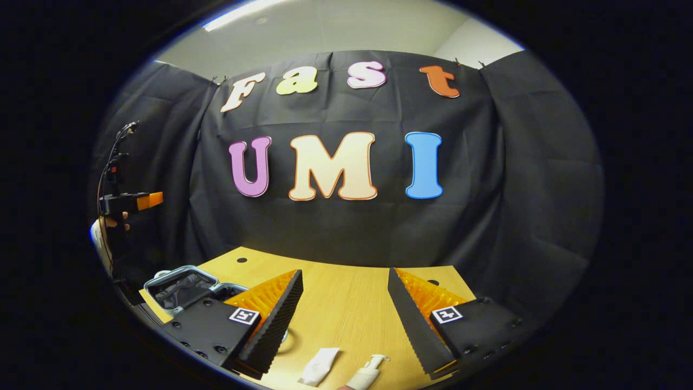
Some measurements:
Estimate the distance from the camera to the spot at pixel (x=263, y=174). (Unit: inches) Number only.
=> 29.0
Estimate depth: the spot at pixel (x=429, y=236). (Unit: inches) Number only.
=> 27.1
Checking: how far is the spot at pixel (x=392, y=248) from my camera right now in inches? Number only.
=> 28.5
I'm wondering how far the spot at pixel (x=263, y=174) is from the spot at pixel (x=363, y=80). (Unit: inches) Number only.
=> 28.6
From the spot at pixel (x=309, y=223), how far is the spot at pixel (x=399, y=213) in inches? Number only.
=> 15.5
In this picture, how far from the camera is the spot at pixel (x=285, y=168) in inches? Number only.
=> 28.8
